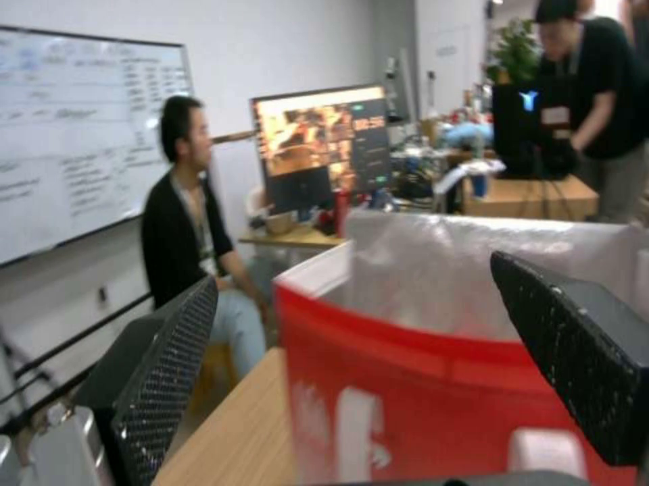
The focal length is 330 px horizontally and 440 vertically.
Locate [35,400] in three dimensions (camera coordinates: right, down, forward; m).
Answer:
(-1.668, 0.670, 1.880)

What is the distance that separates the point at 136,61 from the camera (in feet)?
7.392

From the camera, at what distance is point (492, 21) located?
4930 millimetres

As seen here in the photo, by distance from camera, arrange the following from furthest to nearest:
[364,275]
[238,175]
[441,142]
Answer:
1. [238,175]
2. [441,142]
3. [364,275]

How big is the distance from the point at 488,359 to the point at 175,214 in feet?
5.114

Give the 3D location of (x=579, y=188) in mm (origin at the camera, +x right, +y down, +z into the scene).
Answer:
(1128, -191, 1439)

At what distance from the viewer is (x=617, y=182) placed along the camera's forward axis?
72.52 inches

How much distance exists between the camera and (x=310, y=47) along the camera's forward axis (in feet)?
13.778

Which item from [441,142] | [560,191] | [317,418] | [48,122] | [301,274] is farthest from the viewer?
[441,142]

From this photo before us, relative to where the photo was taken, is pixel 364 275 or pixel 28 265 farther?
pixel 28 265

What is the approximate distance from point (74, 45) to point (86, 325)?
134.7 cm

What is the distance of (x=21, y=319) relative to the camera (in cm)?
191.9

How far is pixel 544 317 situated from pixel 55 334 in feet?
8.833

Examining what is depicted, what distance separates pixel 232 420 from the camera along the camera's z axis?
61.7 cm

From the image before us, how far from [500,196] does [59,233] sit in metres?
2.381

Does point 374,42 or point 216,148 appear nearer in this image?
point 216,148

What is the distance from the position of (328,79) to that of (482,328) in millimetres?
4559

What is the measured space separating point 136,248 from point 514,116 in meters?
2.582

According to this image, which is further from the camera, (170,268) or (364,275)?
(170,268)

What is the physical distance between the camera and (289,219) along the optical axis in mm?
1552

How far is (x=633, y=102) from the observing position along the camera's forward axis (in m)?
1.635

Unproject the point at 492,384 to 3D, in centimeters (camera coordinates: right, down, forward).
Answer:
(9.2, 5.7, 17.9)

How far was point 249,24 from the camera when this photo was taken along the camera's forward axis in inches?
129.08
